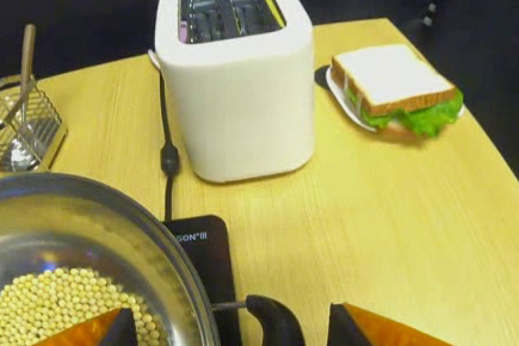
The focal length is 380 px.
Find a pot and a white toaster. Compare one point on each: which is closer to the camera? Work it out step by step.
Pot: at (31, 222), depth: about 25.0 cm
White toaster: at (233, 23), depth: about 30.0 cm
Compare the depths: 25.0 < 30.0
Closer: pot
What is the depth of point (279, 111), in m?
0.313
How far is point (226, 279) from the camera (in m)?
0.262
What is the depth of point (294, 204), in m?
0.355
